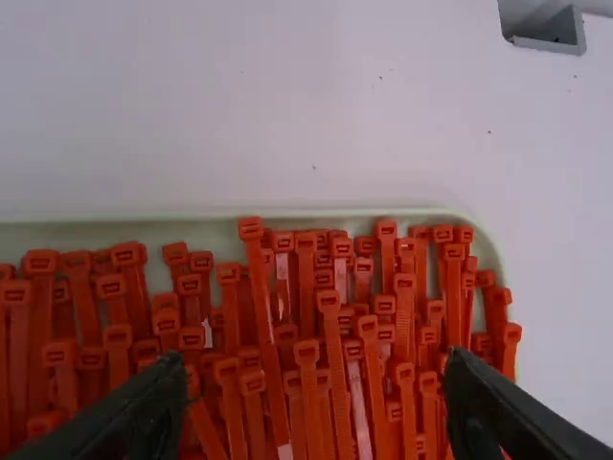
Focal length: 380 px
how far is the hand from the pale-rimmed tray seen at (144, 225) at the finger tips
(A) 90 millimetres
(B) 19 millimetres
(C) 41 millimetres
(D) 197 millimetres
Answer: (A)
